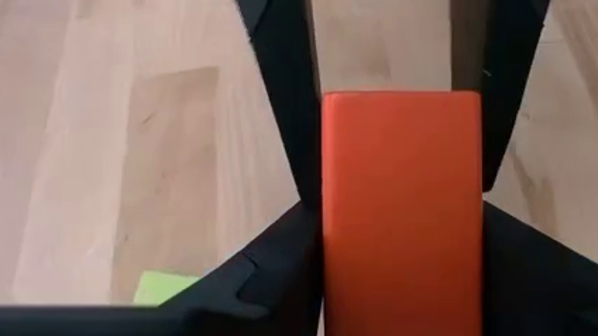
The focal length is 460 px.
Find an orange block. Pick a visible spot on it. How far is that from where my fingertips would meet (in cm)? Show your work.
Where the fingertips would meet: at (392, 222), depth ≈ 11.0 cm
Orange block: at (401, 137), depth ≈ 8.0 cm
Ahead = object depth - fingertip depth = 8.0 - 11.0 = -3.0 cm
Right of the fingertips ≈ -0.1 cm
Down from the fingertips ≈ -2.0 cm
Total distance = sqrt(ahead^2 + right^2 + down^2) = sqrt((-3.0)^2 + (-0.1)^2 + (-2.0)^2) = 3.6 cm
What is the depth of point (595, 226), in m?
0.194
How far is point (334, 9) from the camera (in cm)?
26.3
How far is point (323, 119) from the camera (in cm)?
8.1
